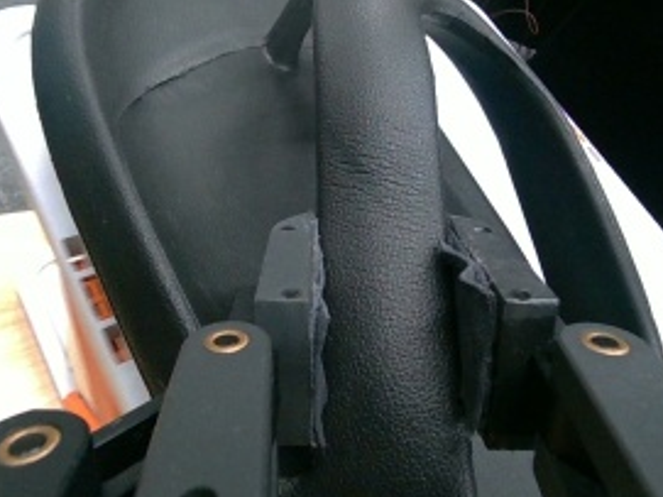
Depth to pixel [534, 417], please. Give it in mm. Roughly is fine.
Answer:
The distance from the camera to pixel [534, 417] is 79 millimeters.
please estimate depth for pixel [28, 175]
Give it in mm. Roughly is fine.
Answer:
The range from the camera to pixel [28, 175] is 144 millimeters.
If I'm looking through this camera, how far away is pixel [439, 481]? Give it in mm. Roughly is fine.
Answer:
The estimated depth of pixel [439, 481] from the camera is 83 millimeters.
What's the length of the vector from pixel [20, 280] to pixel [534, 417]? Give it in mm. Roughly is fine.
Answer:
A straight line from pixel [20, 280] to pixel [534, 417] would be 282 millimeters long.
